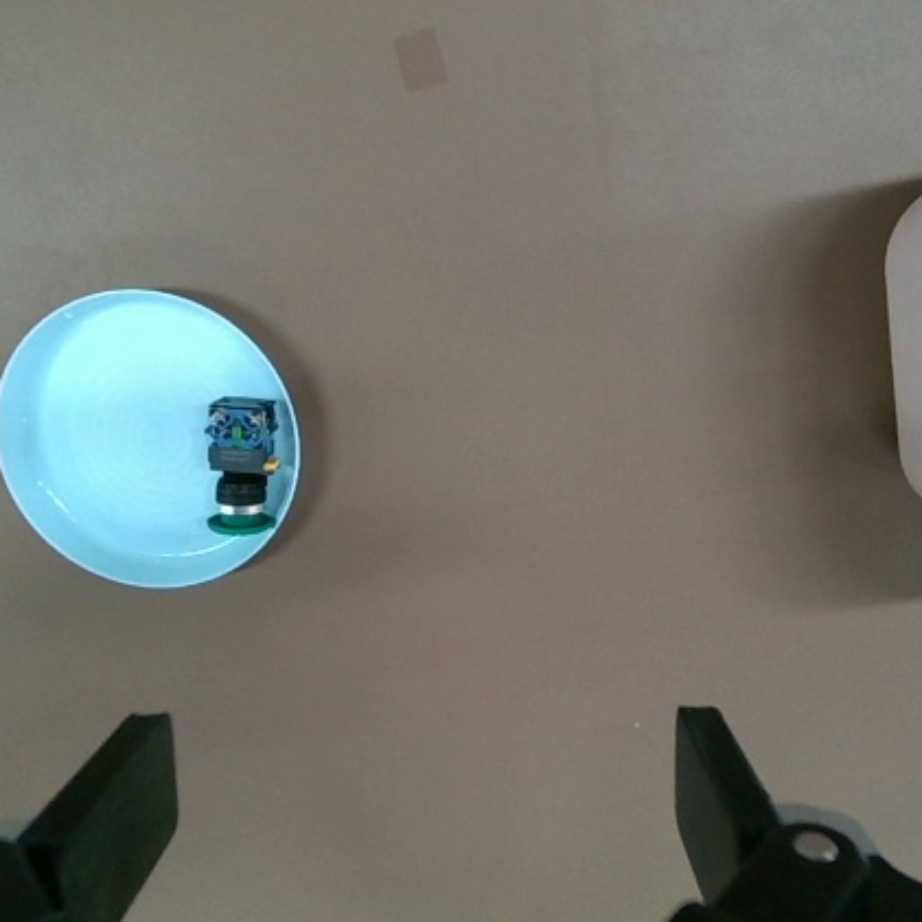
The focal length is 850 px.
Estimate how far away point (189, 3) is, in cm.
47.1
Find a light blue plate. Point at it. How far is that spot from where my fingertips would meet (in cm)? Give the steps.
Where the fingertips would meet: at (431, 726), depth ≈ 16.4 cm
Light blue plate: at (106, 395), depth ≈ 52.0 cm
Ahead = object depth - fingertip depth = 52.0 - 16.4 = 35.6 cm
Right of the fingertips ≈ -22.2 cm
Down from the fingertips ≈ -6.9 cm
Distance = √(ahead² + right² + down²) = √(35.6² + (-22.2)² + (-6.9)²) = 42.5 cm
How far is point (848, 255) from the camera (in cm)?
48.8
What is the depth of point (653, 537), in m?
0.529
